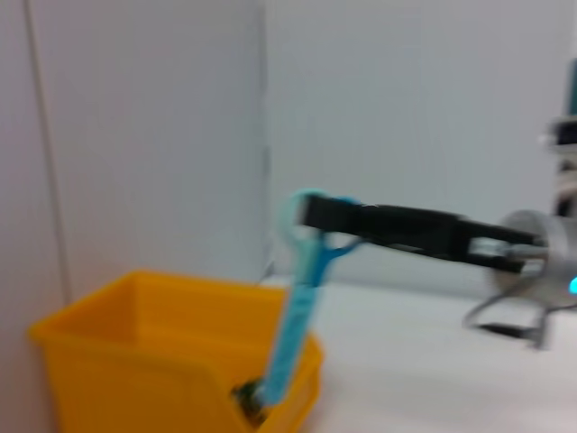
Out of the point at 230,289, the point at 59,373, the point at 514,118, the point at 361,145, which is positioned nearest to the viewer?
the point at 59,373

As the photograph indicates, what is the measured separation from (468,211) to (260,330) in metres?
0.371

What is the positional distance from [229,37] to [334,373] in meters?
0.440

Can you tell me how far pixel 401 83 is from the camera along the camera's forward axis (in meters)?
0.733

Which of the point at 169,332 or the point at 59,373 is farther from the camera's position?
the point at 169,332

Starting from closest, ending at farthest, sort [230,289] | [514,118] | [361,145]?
[230,289] → [514,118] → [361,145]

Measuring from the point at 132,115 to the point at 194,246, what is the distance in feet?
0.635

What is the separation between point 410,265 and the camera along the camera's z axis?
802 mm

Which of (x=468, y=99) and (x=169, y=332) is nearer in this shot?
(x=169, y=332)

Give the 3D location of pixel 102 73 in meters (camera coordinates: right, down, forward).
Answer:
(-0.170, -0.137, 0.522)

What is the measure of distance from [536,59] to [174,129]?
0.440 metres

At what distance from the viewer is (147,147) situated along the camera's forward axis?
59.1 cm

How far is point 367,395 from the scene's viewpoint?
56.2cm

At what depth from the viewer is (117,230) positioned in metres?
0.562

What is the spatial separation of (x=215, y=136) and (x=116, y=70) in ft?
0.624

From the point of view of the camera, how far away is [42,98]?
464 mm

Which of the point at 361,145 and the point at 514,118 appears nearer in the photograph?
the point at 514,118

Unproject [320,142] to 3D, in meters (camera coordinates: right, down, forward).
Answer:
(0.056, -0.111, 0.800)

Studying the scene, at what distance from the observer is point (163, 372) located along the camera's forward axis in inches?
16.41

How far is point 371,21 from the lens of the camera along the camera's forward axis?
724mm

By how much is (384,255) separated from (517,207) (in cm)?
19.2

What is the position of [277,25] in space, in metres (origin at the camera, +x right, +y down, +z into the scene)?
(-0.007, -0.271, 0.773)

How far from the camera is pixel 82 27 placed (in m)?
0.495
